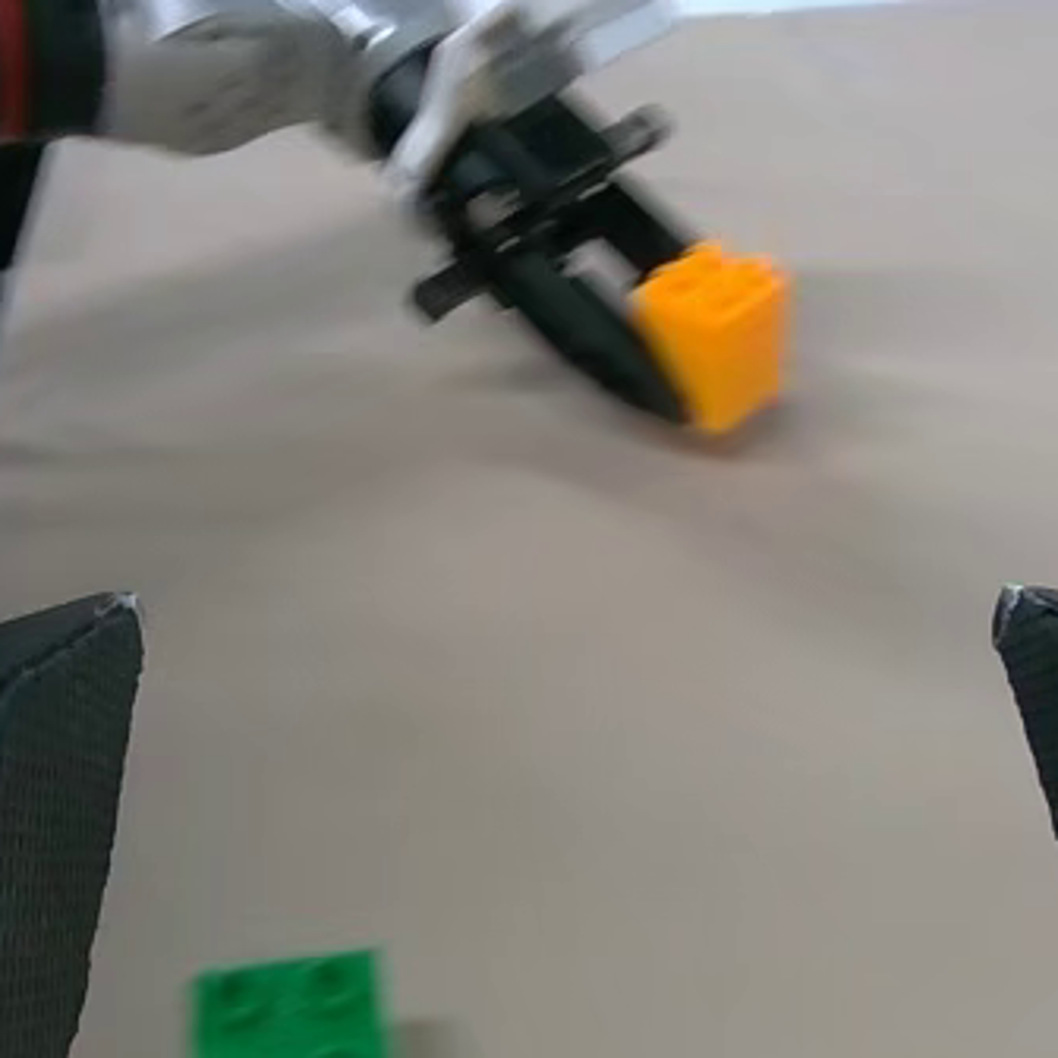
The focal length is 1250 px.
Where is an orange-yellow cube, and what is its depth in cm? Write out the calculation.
Position in the image: (710, 307)
Edge pixels: (685, 256), (768, 400)
Span in the image = √((768 - 685)² + (400 - 256)²) = 166 px
True span ≈ 5.0 cm
Distance = focal length × true span / span in the image = 1250 × 5.0 / 166 = 37.7 cm
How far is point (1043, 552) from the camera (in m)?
0.32
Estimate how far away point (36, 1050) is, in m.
0.08
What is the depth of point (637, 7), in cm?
33.9
